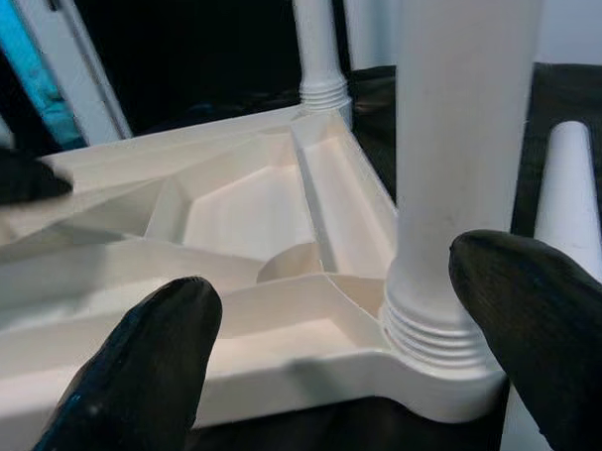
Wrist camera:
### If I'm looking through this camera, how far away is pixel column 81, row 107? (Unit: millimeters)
851 millimetres

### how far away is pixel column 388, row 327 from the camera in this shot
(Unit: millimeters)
159 millimetres

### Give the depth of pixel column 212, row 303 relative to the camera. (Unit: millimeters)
101 millimetres

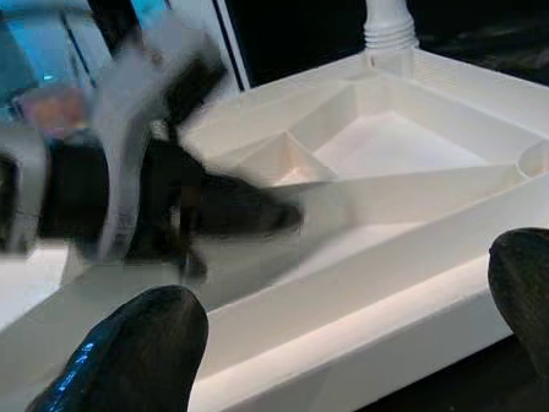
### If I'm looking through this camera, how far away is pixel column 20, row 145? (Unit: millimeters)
199 millimetres

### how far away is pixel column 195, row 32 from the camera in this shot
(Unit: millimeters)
211 millimetres

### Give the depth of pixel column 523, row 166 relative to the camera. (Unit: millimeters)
263 millimetres

